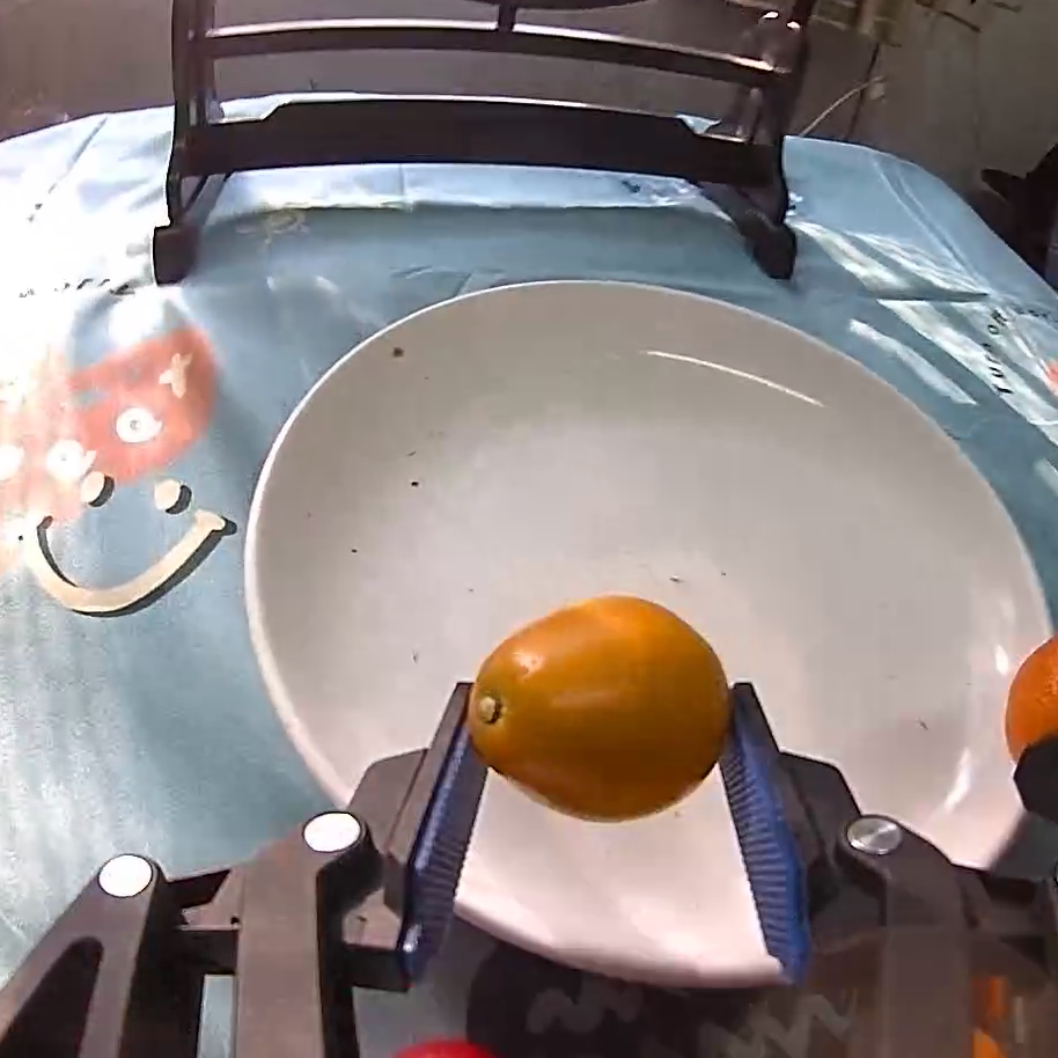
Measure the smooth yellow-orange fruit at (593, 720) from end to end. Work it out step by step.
Real span: about 3.6 cm
Endpoints: (543, 800), (665, 609)
Span in the image = sqrt((665 - 543)^2 + (800 - 609)^2) = 227 px
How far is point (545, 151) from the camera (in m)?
0.375
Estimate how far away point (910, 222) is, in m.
0.499
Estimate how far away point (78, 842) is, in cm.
13.3
